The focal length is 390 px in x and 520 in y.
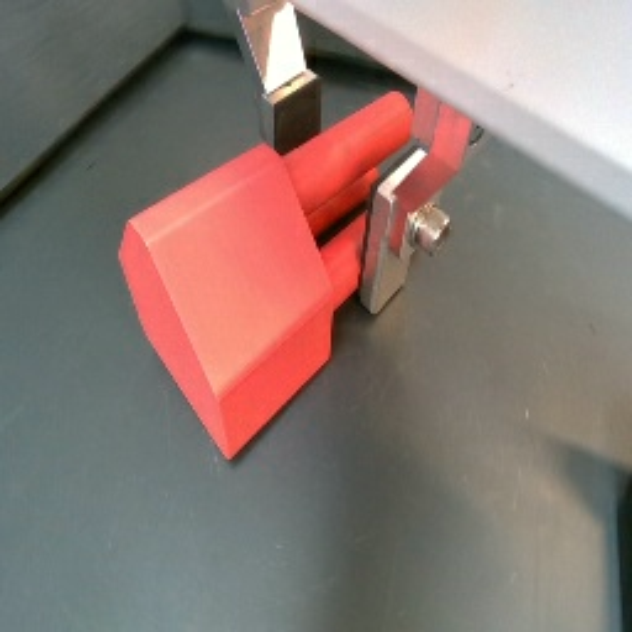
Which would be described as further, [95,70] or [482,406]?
[95,70]

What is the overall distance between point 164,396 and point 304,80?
100mm

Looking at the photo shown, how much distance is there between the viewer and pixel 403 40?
70mm

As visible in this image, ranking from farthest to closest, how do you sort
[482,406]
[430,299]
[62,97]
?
[62,97] → [430,299] → [482,406]

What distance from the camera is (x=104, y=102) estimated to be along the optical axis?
0.21 metres

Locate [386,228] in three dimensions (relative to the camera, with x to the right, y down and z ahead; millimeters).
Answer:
(24, -21, 121)

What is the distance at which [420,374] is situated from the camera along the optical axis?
127mm

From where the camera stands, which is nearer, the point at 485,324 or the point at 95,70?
the point at 485,324

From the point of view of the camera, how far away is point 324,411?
0.399ft

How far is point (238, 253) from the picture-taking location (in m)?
0.11

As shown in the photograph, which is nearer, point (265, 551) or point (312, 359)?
point (265, 551)

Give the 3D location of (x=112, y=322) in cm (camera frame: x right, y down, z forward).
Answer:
(-7.3, 0.1, 14.3)

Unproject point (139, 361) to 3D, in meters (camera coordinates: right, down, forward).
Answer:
(-0.059, 0.011, 0.134)

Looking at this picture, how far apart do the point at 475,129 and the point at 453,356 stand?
54mm

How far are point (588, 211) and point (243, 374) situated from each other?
15.4 centimetres

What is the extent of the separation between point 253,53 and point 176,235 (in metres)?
0.07

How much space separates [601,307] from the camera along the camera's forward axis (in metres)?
0.14

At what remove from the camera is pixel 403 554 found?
0.10 metres

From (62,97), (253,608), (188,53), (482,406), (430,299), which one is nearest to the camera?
(253,608)

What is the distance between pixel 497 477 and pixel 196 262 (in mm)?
95

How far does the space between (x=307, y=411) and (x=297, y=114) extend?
84 millimetres

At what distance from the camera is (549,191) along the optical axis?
6.65 inches

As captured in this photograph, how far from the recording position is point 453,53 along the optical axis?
2.51 inches
